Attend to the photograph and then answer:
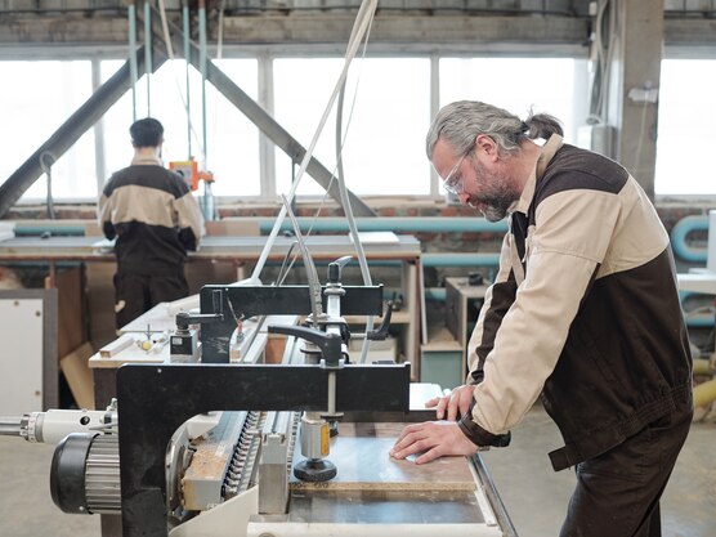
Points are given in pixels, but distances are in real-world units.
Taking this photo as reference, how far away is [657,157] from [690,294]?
72 centimetres

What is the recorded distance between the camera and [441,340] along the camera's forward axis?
3368mm

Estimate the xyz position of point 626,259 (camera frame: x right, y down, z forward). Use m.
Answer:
(0.42, -0.01, 1.16)

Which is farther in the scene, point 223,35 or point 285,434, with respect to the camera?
point 223,35

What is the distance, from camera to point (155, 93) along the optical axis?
3712mm

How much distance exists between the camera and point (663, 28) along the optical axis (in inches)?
145

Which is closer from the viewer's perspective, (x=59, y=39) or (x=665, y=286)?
(x=665, y=286)

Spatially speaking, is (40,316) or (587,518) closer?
(587,518)

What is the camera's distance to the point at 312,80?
3.84 meters

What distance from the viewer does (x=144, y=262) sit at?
117 inches

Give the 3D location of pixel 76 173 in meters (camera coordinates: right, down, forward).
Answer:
(-1.51, -0.51, 3.89)

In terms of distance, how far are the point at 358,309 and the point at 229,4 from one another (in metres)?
2.76

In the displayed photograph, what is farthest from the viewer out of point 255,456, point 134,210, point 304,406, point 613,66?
point 613,66

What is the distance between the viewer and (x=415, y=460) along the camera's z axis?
110 cm

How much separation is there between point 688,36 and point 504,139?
2998 mm

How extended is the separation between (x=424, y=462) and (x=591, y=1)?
3.21 metres

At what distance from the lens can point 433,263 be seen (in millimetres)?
3723

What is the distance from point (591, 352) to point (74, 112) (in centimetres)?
313

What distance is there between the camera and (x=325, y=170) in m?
3.62

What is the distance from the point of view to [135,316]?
3.06 m

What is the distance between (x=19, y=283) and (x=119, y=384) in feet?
9.44

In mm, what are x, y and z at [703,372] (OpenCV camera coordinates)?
(1577, 476, 3384)

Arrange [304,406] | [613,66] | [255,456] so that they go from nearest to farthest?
1. [304,406]
2. [255,456]
3. [613,66]
